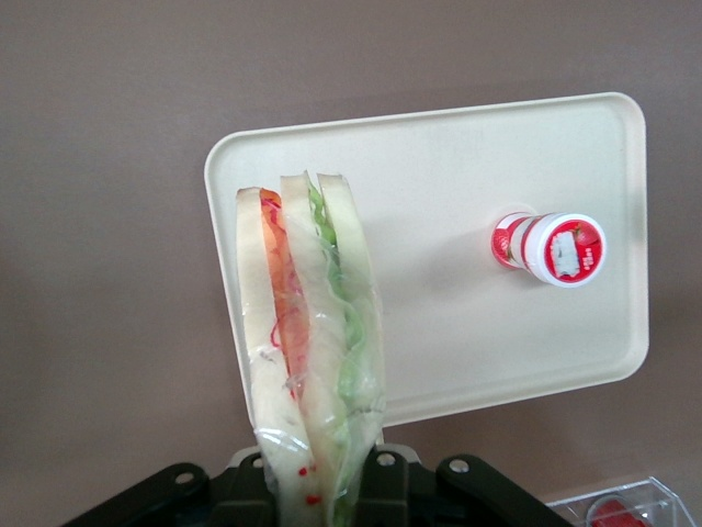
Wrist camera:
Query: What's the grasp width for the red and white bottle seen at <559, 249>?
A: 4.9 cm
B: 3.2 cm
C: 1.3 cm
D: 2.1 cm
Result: A
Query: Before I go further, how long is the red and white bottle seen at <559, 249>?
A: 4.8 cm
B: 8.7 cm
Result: B
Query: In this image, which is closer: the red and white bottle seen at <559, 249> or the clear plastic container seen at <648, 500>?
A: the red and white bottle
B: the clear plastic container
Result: A
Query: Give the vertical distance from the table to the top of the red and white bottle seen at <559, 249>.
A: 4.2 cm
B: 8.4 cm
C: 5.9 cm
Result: B
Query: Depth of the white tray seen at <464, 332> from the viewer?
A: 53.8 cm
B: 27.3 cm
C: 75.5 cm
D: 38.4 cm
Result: D
